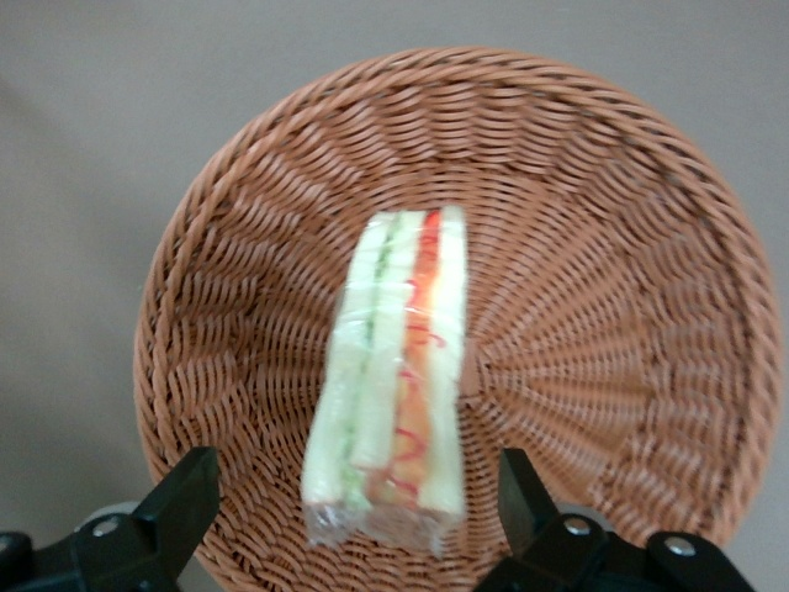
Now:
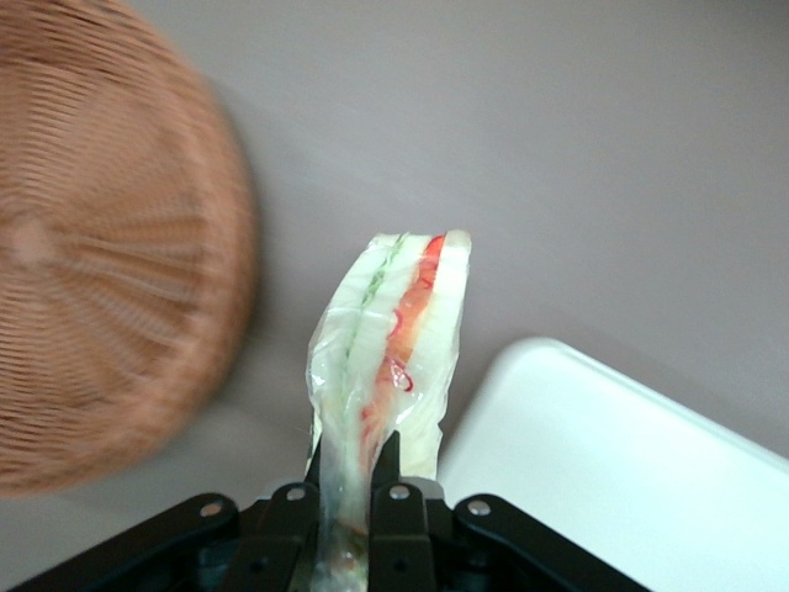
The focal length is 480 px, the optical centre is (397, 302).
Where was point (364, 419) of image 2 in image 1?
moved
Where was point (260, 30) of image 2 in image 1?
[753, 186]
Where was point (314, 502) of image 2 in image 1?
on the gripper
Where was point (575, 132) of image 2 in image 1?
out of view
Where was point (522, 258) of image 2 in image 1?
out of view
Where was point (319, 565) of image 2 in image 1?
on the gripper
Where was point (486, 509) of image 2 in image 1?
on the gripper
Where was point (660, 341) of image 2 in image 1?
out of view
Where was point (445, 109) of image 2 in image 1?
out of view
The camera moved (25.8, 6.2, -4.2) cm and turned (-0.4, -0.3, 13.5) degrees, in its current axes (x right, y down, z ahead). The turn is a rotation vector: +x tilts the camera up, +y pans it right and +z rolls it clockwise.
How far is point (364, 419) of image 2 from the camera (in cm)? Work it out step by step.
Same point in image 1: it moved, so can't triangulate
Depth by eye ≈ 13.9 cm
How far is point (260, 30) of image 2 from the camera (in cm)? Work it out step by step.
Same point in image 1: (753, 186)
Lens distortion: small
Corrected for the turn = (753, 186) rotated by (0.4, 0.3, -13.5) degrees = (720, 101)
Shift in x = 720 - 260 = 460 px
Pixels from centre = 720 - 397 = 323 px
Depth = (focal length * move right - pixels from centre * move ahead) / shift = (480 * 25.8 - 323 * (-4.2)) / 460 = (12384 - (-1356.6)) / 460 = 13740.6 / 460 = 29.9 cm
